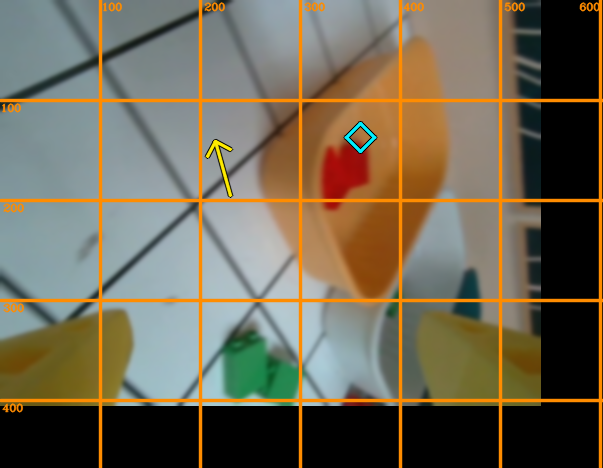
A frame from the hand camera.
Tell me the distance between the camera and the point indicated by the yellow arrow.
~9.2 inches
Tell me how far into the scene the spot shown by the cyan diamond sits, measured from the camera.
~14.2 inches
